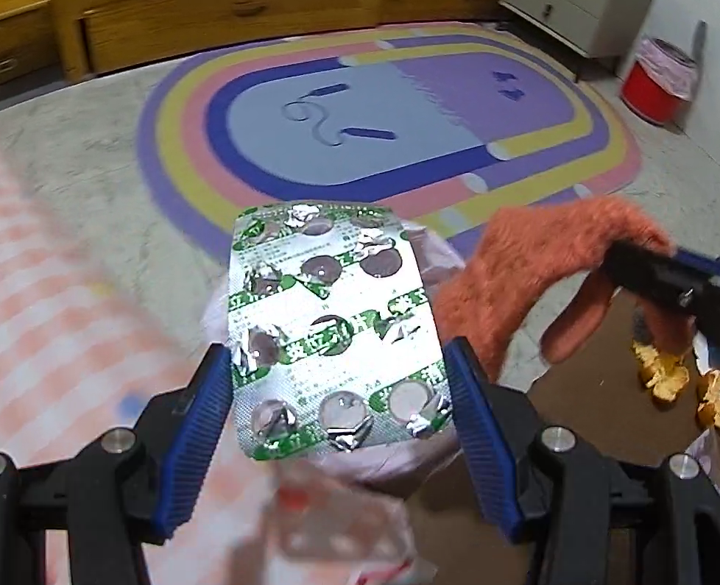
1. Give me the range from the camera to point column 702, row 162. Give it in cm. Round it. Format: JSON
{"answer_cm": 129}
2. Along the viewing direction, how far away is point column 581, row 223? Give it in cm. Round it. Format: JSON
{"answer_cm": 16}
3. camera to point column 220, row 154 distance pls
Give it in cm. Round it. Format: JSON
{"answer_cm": 89}
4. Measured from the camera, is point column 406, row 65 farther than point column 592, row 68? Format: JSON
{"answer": false}
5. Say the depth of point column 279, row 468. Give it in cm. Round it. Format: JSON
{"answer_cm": 20}
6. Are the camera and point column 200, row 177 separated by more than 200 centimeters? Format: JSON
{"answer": false}
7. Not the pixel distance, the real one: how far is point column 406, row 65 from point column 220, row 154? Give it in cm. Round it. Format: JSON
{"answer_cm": 67}
